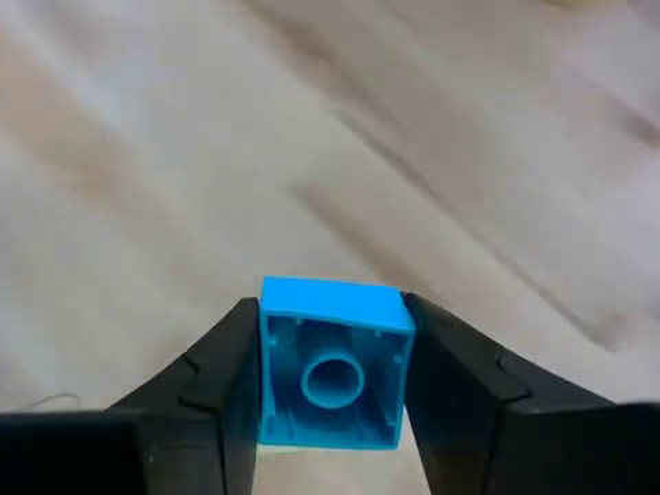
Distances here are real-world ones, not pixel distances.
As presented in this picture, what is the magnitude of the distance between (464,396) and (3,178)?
26.8 centimetres

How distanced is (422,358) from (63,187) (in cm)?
22.2

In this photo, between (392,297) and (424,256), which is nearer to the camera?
(392,297)

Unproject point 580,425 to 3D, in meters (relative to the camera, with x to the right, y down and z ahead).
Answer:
(0.027, 0.019, 0.050)

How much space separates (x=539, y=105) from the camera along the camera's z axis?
209mm

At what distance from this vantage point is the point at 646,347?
0.205 m

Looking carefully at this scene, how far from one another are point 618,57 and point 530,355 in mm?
138

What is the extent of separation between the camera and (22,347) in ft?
0.766

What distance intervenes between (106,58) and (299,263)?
15.1 centimetres

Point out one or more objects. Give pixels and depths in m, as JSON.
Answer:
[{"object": "small blue block", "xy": [336, 360], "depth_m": 0.096}]

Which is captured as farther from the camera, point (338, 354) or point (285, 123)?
point (285, 123)

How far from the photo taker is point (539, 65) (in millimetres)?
209

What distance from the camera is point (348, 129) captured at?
0.217 m

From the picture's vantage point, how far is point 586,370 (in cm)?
20.7

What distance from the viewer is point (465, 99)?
212 millimetres

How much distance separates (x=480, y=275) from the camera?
211 mm

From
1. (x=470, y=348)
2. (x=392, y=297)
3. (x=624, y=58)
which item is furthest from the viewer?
(x=624, y=58)

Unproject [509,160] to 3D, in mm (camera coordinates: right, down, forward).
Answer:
(81, -40, 210)
